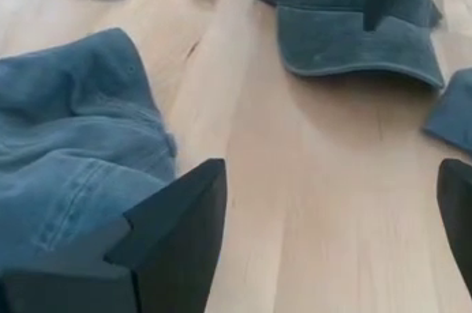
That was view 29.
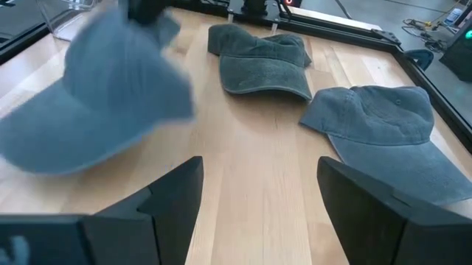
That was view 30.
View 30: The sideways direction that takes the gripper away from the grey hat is right.
